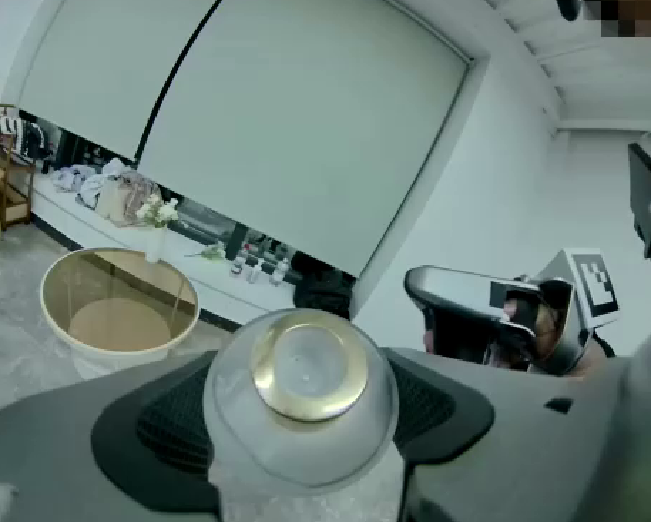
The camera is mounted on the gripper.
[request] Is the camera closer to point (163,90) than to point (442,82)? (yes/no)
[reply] Yes
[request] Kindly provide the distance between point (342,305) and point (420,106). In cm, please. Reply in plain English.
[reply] roughly 147.3 centimetres
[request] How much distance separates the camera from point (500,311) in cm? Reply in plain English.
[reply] The camera is 13.8 centimetres from point (500,311).
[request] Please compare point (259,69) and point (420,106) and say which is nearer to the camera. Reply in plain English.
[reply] Point (259,69), by the look of it.
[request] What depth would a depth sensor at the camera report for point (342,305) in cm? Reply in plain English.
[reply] That's 135.4 centimetres.
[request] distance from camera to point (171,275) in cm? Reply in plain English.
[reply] About 91.1 centimetres.
